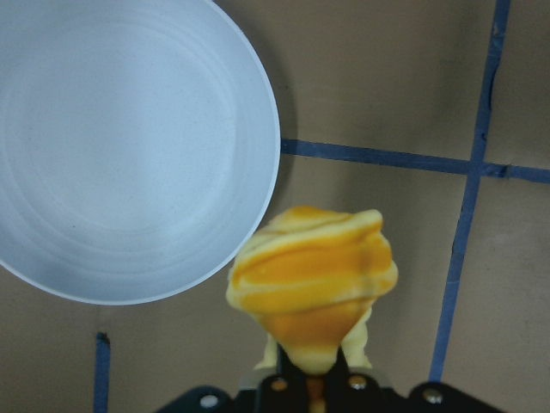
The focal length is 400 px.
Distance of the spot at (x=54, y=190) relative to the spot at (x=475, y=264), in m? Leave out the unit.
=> 0.30
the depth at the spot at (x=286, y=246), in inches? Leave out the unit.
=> 5
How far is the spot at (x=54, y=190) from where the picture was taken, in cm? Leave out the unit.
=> 26
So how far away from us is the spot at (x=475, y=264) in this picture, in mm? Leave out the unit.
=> 295
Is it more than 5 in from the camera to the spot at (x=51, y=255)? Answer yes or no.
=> Yes.
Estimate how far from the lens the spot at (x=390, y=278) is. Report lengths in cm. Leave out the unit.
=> 13
